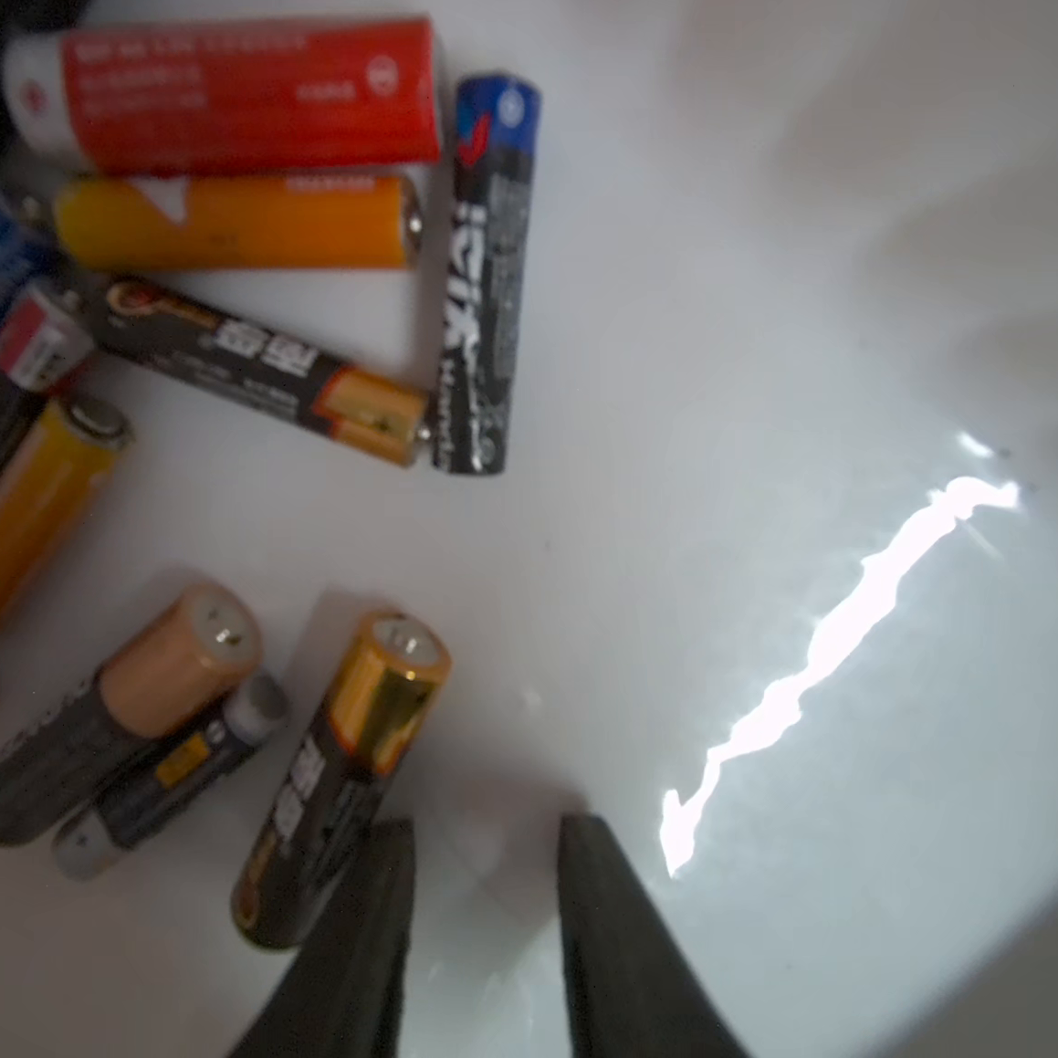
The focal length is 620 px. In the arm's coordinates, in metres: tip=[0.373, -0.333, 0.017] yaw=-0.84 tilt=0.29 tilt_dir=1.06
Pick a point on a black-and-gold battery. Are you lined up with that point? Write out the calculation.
Black-and-gold battery: pixel (337, 778)
Spot straight below the gripper: (483, 822)
Error right in the image ≈ -0.018 m
Error up in the image ≈ 0.019 m
Image right, in the arm's axes = (cos(yaw), sin(yaw)) = (cos(-0.84), sin(-0.84)) = (0.667, -0.745)
Image up, in the arm's axes = (-sin(yaw), cos(yaw)) = (0.745, 0.667)
Move = error right · image right + error up · image up = -0.018 · (0.667, -0.745) + 0.019 · (0.745, 0.667) = (0.002, 0.026) m
Target = tip + move = (0.373, -0.333) + (0.002, 0.026) = (0.375, -0.307) m
Length of the move = √(0.002² + 0.026²) = 0.026 m
Lined up (within 0.02 m)? 0.026 ≥ 0.02, so no
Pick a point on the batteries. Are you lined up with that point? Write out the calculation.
Batteries: pixel (250, 222)
Spot straight below the gripper: (483, 822)
Error right in the image ≈ -0.027 m
Error up in the image ≈ 0.086 m
Image right, in the arm's axes = (cos(yaw), sin(yaw)) = (cos(-0.84), sin(-0.84)) = (0.667, -0.745)
Image up, in the arm's axes = (-sin(yaw), cos(yaw)) = (0.745, 0.667)
Move = error right · image right + error up · image up = -0.027 · (0.667, -0.745) + 0.086 · (0.745, 0.667) = (0.046, 0.077) m
Target = tip + move = (0.373, -0.333) + (0.046, 0.077) = (0.419, -0.256) m
Length of the move = √(0.046² + 0.077²) = 0.090 m
Lined up (within 0.02 m)? 0.090 ≥ 0.02, so no
